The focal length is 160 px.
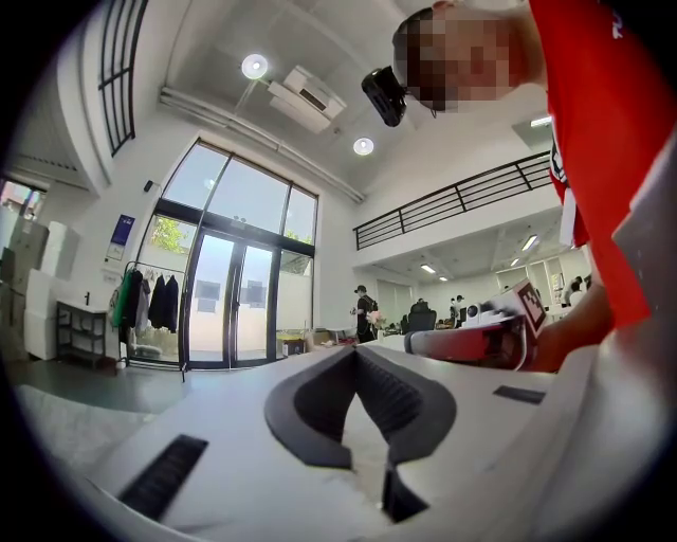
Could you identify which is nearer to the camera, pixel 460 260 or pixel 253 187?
pixel 253 187

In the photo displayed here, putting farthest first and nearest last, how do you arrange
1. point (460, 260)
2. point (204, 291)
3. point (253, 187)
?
point (460, 260) → point (253, 187) → point (204, 291)

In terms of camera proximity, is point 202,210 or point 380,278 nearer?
point 202,210

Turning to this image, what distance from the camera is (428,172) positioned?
10.143ft

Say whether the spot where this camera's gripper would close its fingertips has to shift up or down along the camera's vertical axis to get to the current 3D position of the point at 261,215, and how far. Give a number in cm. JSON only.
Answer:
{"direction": "up", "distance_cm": 109.9}

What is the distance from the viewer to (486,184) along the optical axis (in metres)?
2.239

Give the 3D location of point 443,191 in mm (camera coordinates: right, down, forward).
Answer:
(2013, -1588, 2789)

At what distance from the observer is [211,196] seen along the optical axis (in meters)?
2.130

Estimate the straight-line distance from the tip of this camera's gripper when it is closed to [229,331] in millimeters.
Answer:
2877

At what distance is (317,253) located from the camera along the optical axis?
346.9 cm

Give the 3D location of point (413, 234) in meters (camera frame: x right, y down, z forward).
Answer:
(1.364, -0.690, 3.038)

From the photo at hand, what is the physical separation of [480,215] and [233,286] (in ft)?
14.004

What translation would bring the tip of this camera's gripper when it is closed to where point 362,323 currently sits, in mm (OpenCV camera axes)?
(309, 938, 2711)

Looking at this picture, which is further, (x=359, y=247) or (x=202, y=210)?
(x=359, y=247)

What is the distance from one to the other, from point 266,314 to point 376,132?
4.781m

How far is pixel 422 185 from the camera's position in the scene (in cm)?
317.9

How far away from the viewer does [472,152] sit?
7.847 feet

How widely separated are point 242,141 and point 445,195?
13.737 feet

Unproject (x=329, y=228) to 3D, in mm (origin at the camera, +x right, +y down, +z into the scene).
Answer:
(-365, -977, 3763)

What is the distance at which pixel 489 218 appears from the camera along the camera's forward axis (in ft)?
6.679

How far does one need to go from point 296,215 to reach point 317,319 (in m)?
2.311

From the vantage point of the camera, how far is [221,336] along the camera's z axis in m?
2.036

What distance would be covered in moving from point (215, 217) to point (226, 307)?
4.899 feet

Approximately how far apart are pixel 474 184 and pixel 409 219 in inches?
59.45

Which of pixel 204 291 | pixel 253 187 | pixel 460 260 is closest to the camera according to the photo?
pixel 204 291

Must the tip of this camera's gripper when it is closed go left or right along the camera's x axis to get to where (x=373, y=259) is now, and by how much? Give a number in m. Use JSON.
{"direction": "right", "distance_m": 0.661}

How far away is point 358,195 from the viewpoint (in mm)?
4326
